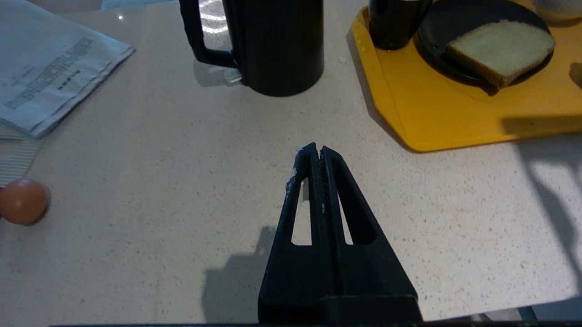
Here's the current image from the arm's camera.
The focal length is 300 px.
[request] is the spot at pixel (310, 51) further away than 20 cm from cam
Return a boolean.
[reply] True
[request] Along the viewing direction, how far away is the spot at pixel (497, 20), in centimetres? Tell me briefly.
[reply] Somewhere near 50.4 cm.
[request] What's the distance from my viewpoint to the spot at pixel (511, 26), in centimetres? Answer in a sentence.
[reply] The camera is 47.5 cm from the spot at pixel (511, 26).
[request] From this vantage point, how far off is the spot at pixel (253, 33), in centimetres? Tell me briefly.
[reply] Around 37.6 cm.
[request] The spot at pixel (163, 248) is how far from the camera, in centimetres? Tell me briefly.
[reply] 35.8 cm.
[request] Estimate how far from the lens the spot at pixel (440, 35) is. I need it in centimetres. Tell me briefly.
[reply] Depth: 49.6 cm.
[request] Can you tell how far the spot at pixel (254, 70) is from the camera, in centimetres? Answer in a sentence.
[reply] It's 43.4 cm away.
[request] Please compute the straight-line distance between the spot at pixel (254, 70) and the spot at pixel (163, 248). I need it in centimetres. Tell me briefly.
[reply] approx 27.2 cm
